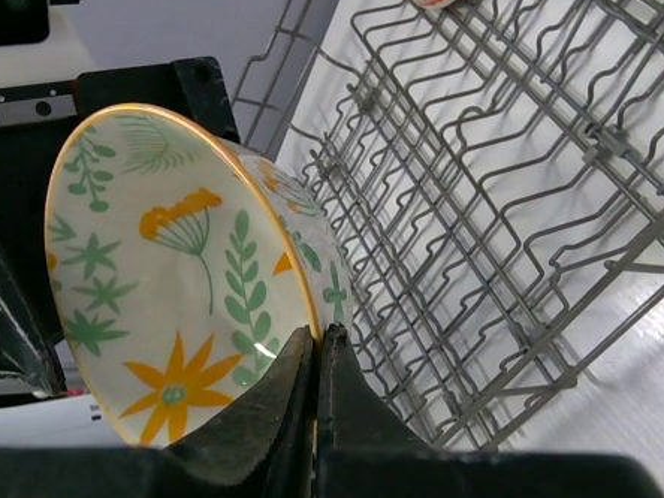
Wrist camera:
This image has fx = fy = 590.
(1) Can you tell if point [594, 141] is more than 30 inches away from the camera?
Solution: No.
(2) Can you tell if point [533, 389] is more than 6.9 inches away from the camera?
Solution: Yes.
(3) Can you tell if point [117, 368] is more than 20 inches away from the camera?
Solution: No.
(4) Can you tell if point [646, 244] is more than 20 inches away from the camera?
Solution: No.
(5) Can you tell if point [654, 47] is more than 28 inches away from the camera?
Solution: No.
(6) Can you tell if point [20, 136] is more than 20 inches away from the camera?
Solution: No.
